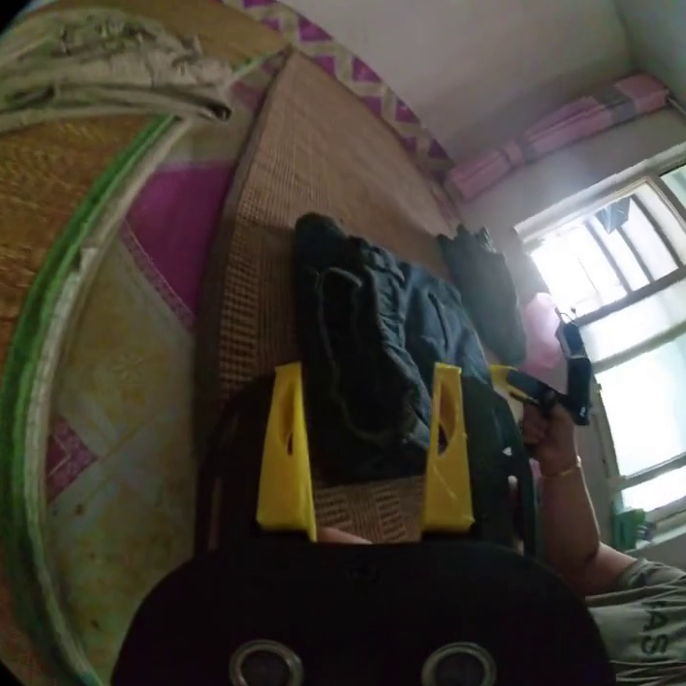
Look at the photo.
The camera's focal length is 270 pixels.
what is distance of the spot at (492,232) to the camera
(Unit: m) Return JSON.
Answer:
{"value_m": 1.656}
From the camera's point of view, is the spot at (444,265) or the spot at (152,483) farther away? Return JSON.
Answer:
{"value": "spot at (444,265)"}
how far is it the spot at (492,322) to the spot at (544,205)
(Unit: m) Return JSON.
Answer:
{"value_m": 1.475}
Which is nearer in depth, the spot at (343,189) or the spot at (544,205)? Return JSON.
Answer:
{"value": "spot at (343,189)"}
Estimate depth: the spot at (230,296). (Unit: m) Return JSON.
Answer:
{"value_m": 0.221}
Is the spot at (492,322) nearer than 0.4 m to the camera or not? Return JSON.
Answer:
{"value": false}
